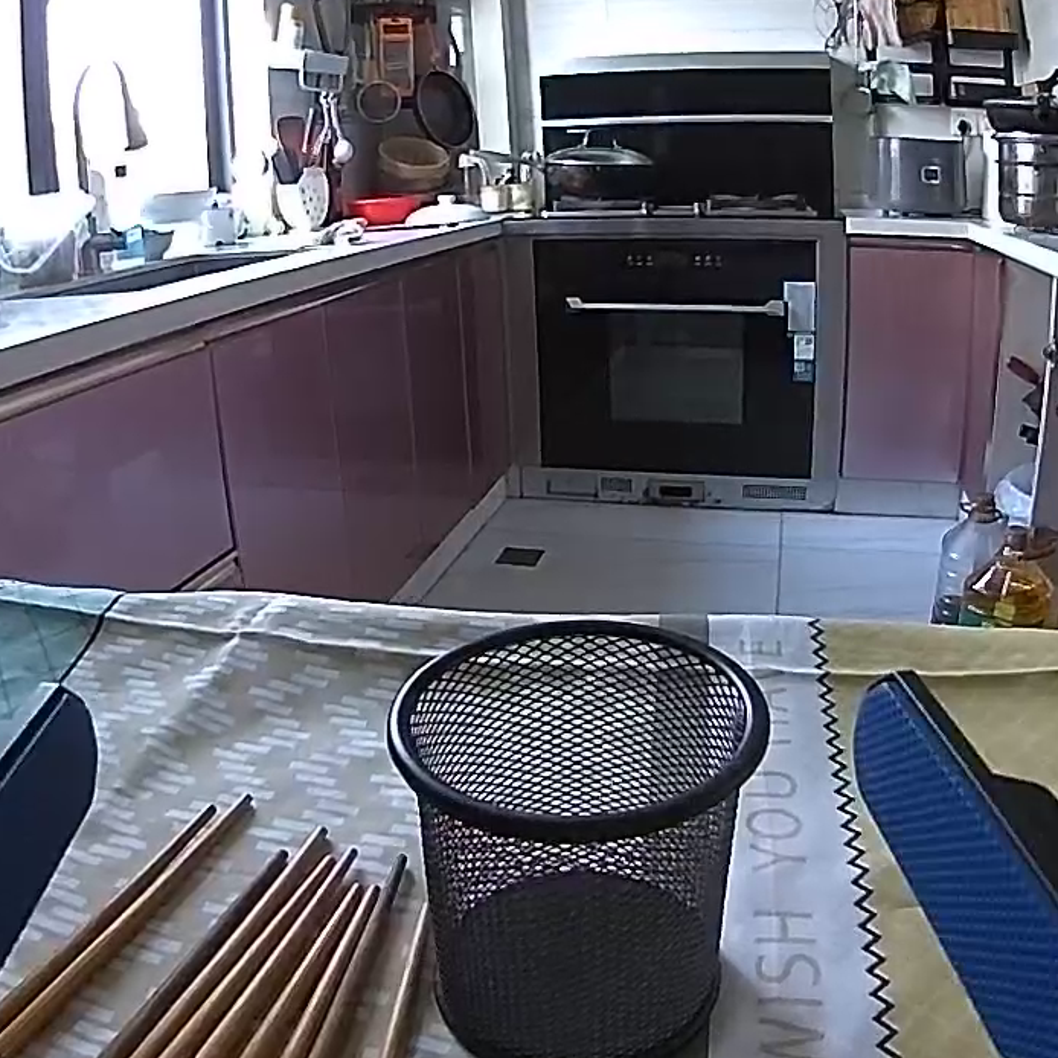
(1) Which way does the oven at [688, 343] need to move, left or right, to be horizontally centred in the photo?
Solution: left
(2) Based on the photo, is the oven at [688, 343] narrow enough to grip with fingers that open to 40cm? Reply YES or NO.
Solution: NO
